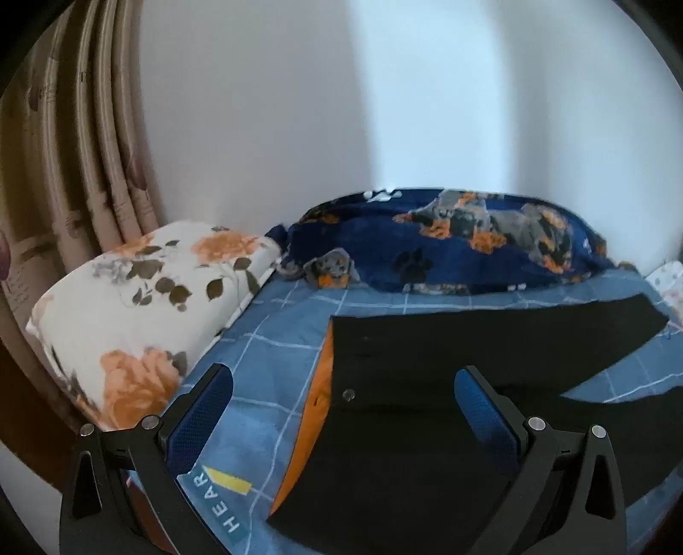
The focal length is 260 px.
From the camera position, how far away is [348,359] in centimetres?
35.9

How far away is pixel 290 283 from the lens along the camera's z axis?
60.7 cm

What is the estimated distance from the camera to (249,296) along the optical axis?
558mm

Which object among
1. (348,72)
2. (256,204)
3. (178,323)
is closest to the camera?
(178,323)

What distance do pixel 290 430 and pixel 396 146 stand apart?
615 millimetres

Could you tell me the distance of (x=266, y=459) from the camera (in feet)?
0.84

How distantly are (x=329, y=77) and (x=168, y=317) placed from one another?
64.0 cm

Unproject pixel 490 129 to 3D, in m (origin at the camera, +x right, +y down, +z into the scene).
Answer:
(0.361, -0.386, 0.476)

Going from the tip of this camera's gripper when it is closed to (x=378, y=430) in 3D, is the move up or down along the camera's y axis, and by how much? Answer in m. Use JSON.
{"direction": "down", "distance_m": 0.120}

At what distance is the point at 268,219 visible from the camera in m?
0.72

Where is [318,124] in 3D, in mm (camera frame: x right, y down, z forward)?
(-57, -405, 557)

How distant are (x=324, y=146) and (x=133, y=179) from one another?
630 mm

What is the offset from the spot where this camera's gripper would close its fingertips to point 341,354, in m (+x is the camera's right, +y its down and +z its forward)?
(0.000, 0.061, 0.241)

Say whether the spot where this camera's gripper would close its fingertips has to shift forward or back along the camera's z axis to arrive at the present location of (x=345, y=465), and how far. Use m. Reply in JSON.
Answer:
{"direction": "forward", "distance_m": 0.091}

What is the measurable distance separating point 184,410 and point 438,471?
0.816 feet

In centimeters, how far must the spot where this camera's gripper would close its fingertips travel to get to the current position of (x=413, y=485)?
18.6

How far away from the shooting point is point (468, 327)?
360mm

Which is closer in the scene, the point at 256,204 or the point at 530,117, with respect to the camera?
the point at 530,117

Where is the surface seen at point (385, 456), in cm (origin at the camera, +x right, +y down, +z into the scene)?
(4.5, 17.2, 22.7)

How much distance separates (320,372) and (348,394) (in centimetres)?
6.4

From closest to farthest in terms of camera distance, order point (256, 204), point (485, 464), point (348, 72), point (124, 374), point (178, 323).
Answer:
1. point (485, 464)
2. point (124, 374)
3. point (178, 323)
4. point (348, 72)
5. point (256, 204)

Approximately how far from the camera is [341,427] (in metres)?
0.27

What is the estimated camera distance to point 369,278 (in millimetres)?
529

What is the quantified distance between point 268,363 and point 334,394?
0.444 feet

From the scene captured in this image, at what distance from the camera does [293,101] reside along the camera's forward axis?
530 millimetres

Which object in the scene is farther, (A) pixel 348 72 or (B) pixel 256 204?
(B) pixel 256 204

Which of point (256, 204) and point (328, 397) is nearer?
point (328, 397)
